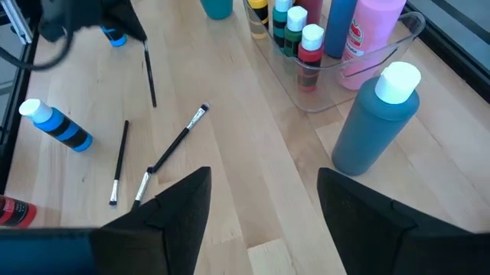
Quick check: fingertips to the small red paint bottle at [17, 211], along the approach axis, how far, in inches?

6.7 in along the approach axis.

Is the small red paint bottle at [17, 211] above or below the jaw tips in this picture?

In the picture, the small red paint bottle at [17, 211] is below the jaw tips.

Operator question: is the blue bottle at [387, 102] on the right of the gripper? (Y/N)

Y

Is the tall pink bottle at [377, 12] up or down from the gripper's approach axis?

Move the gripper up.

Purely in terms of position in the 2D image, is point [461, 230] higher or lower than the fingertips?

Point [461, 230] is lower in the 2D image.

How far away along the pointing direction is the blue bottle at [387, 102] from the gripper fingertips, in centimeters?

Around 10.7 cm to go.

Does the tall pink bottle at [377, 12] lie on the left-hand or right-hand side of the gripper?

I'd say right.

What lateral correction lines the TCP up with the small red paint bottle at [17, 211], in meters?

It comes to 0.305 m left.

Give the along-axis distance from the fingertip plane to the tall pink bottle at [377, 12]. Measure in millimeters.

207 mm.

